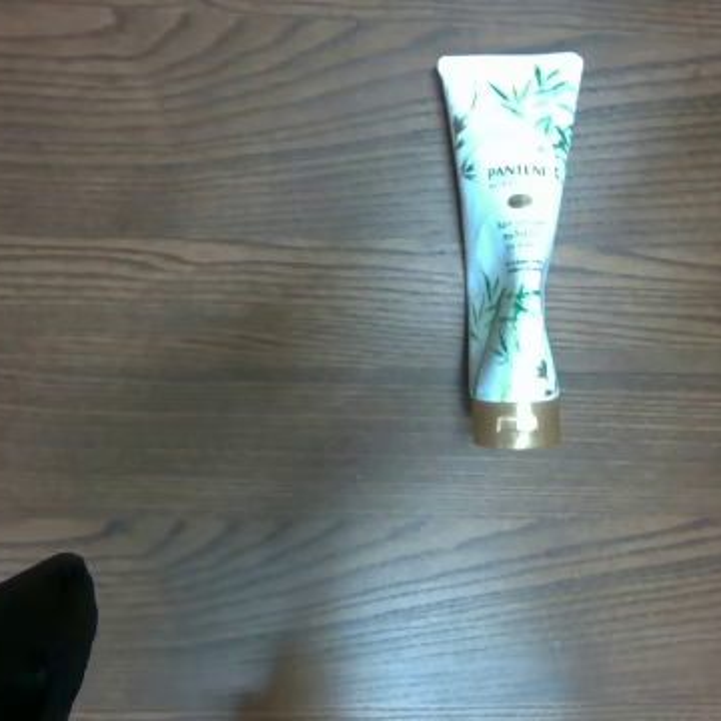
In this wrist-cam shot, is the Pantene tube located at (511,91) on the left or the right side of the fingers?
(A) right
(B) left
(A)
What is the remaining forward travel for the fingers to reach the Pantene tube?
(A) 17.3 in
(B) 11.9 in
(B)
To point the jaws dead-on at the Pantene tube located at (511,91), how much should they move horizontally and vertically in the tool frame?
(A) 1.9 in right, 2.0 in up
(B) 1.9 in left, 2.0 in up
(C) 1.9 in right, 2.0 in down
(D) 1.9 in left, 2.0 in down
(A)
